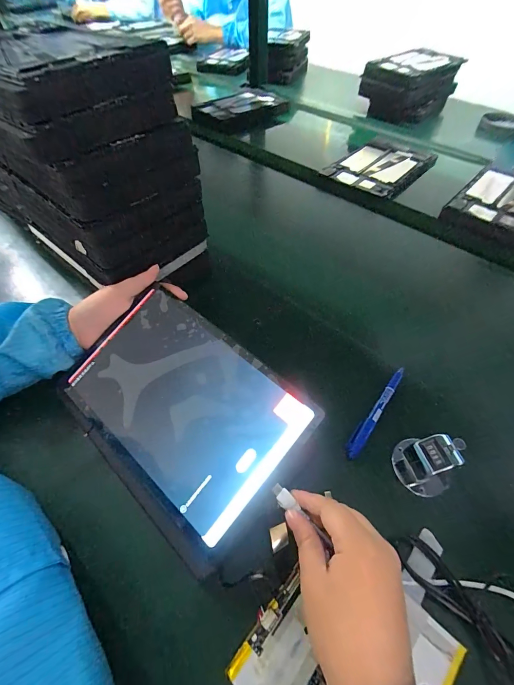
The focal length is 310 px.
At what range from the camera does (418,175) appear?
0.681m

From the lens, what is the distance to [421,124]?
87.1 cm

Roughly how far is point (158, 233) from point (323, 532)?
0.366 metres

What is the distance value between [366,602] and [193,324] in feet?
0.852

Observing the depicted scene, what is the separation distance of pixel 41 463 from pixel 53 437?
2.7 centimetres

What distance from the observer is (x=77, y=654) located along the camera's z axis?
19.4 cm

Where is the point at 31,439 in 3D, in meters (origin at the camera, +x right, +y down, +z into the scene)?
(-0.240, 0.104, 0.334)

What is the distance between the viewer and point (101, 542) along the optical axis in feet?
0.930

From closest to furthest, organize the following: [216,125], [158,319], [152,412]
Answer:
1. [152,412]
2. [158,319]
3. [216,125]

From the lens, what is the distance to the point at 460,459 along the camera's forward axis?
26.8 centimetres

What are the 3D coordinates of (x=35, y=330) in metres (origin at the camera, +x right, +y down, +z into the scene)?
(-0.226, -0.012, 0.321)

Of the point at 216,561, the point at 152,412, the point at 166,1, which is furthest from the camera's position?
the point at 166,1

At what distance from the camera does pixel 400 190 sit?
63.9 cm

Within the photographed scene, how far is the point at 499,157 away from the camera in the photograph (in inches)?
32.99

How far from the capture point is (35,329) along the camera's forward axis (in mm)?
321

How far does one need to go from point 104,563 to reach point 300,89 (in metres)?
1.370

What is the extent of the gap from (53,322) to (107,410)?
0.374 feet

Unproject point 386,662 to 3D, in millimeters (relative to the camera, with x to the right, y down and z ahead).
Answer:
(69, 171, 165)

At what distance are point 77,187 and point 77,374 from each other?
189mm

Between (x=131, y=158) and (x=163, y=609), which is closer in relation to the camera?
(x=163, y=609)

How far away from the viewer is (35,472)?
31.3 centimetres

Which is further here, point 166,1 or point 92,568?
point 166,1
